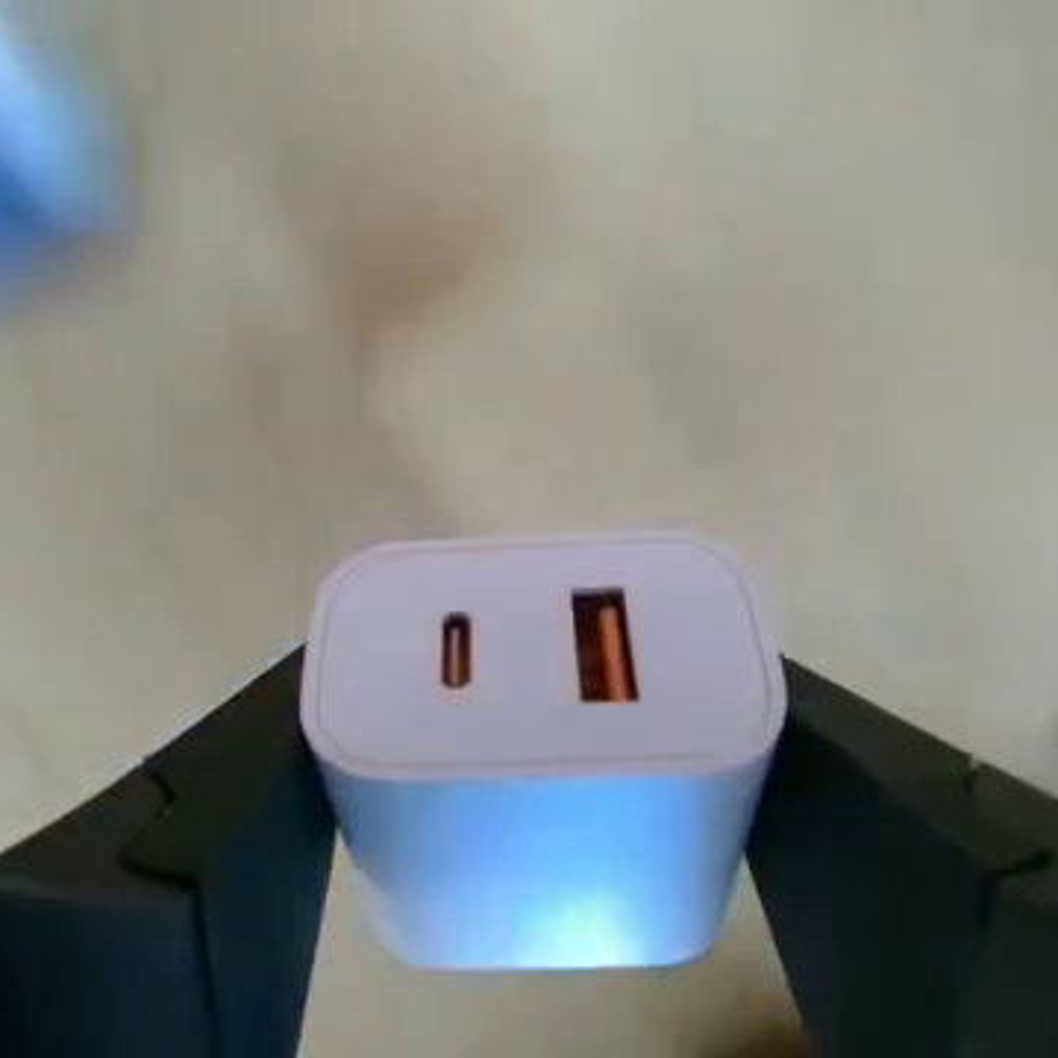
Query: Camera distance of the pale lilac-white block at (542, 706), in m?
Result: 0.084 m
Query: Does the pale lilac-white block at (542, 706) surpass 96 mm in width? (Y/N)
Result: N
